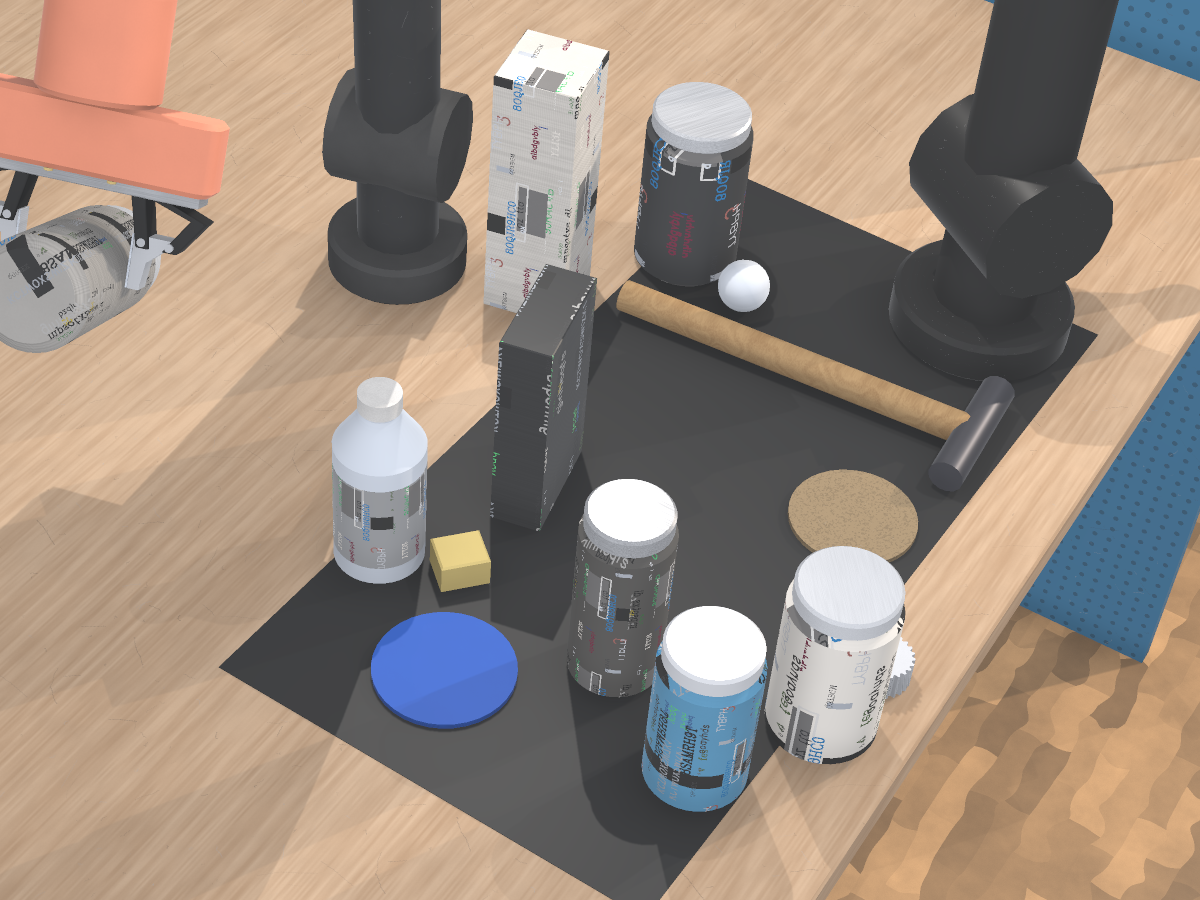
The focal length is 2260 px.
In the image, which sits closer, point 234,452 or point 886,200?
point 234,452

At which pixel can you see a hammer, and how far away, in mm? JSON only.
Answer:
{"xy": [838, 380], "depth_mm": 1707}

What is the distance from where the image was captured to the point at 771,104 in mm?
1995

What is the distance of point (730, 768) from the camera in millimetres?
1405

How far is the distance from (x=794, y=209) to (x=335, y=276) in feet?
1.29

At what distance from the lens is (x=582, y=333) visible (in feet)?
5.09

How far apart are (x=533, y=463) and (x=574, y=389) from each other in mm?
62

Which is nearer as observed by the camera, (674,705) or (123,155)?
(123,155)

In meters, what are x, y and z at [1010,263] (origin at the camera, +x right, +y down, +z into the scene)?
(0.304, -0.138, 1.669)

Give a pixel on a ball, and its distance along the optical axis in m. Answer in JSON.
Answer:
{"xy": [744, 285], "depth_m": 1.760}

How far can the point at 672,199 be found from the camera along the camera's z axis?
1744 mm

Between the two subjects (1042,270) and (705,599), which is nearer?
(705,599)

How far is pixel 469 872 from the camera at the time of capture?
139.1 centimetres

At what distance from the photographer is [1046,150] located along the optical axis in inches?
64.13

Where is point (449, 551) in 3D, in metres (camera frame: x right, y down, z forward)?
(-0.103, 0.070, 1.548)

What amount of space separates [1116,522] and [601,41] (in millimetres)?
812

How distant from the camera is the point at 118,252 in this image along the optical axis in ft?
3.89

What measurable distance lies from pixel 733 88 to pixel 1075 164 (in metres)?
0.43

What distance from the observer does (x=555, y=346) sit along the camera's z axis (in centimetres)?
149.2
